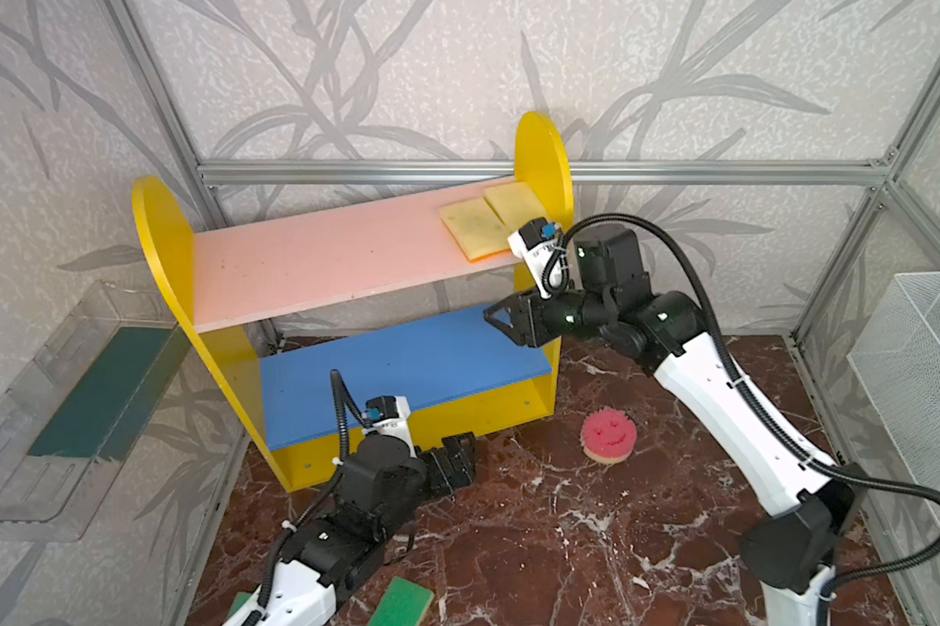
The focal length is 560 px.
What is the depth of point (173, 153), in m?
0.91
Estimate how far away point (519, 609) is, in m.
0.86
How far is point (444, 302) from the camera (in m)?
1.21
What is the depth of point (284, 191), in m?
1.01
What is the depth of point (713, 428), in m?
0.56
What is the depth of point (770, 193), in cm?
103.3
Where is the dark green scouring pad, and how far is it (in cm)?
(123, 393), 65.2 cm
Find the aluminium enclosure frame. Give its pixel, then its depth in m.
(293, 173), 0.954 m
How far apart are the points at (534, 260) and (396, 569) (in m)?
0.55
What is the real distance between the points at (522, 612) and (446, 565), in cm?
14.2
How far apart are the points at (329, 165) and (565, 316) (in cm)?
56.8
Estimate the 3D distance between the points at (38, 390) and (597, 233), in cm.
69.0
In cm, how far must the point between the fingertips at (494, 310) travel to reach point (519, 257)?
10.1
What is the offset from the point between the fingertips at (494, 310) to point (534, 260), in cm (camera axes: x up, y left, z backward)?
5.0, -5.0, 8.5
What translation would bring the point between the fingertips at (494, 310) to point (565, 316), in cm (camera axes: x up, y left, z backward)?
-2.0, -8.7, 10.0
